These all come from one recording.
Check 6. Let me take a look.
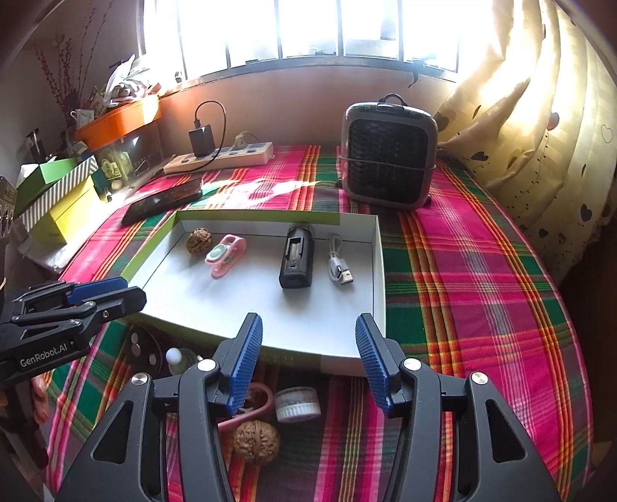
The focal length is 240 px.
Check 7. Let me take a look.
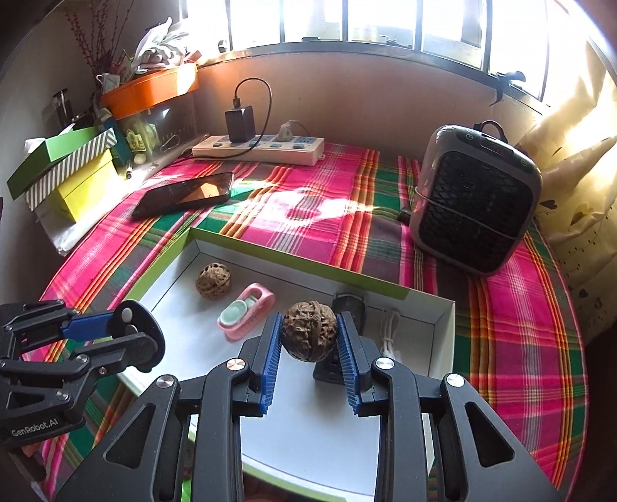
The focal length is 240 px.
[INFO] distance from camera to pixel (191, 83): 15.7 inches
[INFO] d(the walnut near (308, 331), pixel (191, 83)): 23.7 inches
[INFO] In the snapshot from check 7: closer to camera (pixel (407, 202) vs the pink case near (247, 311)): The pink case near (247, 311)
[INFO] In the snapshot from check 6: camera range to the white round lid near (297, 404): 4.6 inches
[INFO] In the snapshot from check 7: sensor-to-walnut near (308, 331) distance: 4.1 inches
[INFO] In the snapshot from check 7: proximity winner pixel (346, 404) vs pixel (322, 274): Pixel (346, 404)
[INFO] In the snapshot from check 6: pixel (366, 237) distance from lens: 9.4 inches
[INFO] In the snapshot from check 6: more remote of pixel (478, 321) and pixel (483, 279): Pixel (483, 279)
